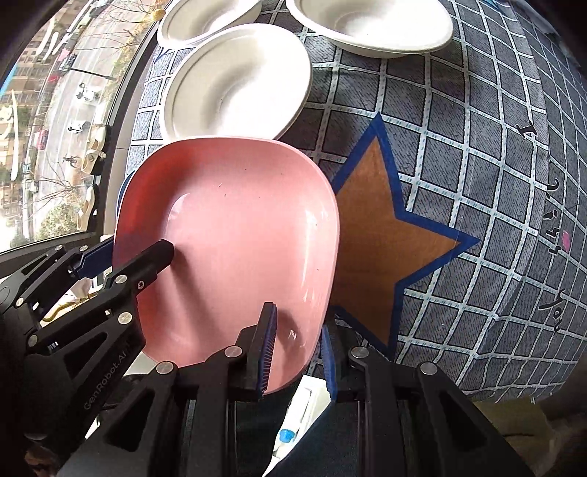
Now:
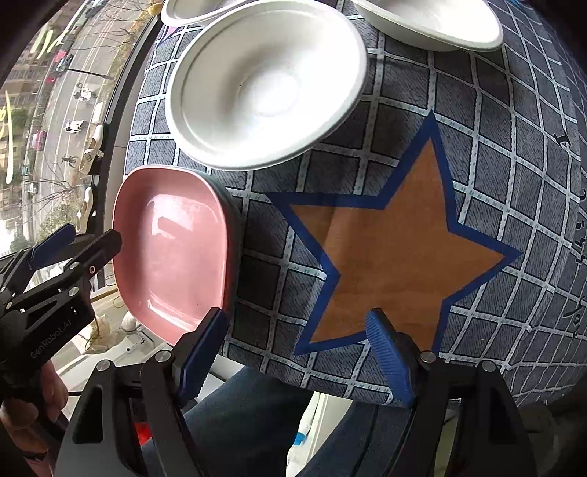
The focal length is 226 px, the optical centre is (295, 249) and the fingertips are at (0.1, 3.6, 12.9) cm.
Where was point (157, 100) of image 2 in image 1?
[154, 111]
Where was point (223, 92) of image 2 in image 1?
[206, 105]
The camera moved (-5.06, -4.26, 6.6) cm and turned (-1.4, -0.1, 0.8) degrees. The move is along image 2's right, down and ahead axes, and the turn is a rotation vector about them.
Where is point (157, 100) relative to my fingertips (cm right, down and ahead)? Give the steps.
Same point in image 1: (154, 111)
Lens distortion: too large to triangulate
Depth by eye ≈ 16.0 cm
Right of the camera ≈ -14.1 cm
Down from the camera ≈ -15.2 cm
Offset = (right, down, depth) - fingertips = (-14.1, -15.2, 16.0) - (0.1, 3.6, 12.9) = (-14.2, -18.8, 3.1) cm
Would closing now pinch that exact spot? no
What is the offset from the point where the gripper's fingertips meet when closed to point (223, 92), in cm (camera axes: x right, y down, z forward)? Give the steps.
Same point in image 1: (206, 105)
Lens distortion: too large to triangulate
Depth by eye ≈ 13.5 cm
Right of the camera ≈ -5.5 cm
Down from the camera ≈ -12.0 cm
Offset = (right, down, depth) - fingertips = (-5.5, -12.0, 13.5) - (0.1, 3.6, 12.9) = (-5.6, -15.6, 0.6) cm
Would closing now pinch that exact spot? no
